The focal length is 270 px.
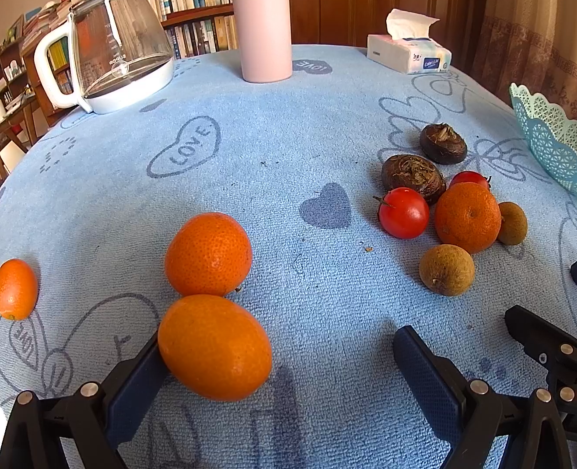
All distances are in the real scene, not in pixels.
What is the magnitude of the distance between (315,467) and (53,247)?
0.210 meters

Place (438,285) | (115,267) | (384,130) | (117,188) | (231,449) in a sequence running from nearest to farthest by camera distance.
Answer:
(231,449) < (438,285) < (115,267) < (117,188) < (384,130)

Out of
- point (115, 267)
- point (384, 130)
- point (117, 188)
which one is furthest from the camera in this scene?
point (384, 130)

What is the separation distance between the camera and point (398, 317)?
11.1cm

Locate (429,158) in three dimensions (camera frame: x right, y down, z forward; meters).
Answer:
(0.113, -0.063, 0.190)

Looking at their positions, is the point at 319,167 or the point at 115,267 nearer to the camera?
the point at 115,267

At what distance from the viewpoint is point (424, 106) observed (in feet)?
0.808

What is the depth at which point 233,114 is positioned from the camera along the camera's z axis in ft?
0.756

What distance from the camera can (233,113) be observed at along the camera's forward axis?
23.1cm

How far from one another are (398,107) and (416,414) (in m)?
0.267

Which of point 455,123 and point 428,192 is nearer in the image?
point 428,192

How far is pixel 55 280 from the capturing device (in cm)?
12.4

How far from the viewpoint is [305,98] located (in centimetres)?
24.9

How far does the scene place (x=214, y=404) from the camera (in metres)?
0.089

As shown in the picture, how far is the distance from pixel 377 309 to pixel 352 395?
0.135 feet

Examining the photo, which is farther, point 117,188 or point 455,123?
point 455,123

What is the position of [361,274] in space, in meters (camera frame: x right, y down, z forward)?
(0.036, 0.019, 0.126)

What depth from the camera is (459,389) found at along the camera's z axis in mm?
60

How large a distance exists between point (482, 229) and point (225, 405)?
0.475 feet

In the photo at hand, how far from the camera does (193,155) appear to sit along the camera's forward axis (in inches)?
7.55

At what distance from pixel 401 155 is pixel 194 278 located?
0.142 meters

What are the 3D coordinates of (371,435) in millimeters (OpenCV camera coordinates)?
(33, 76, 78)

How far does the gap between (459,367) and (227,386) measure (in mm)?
100
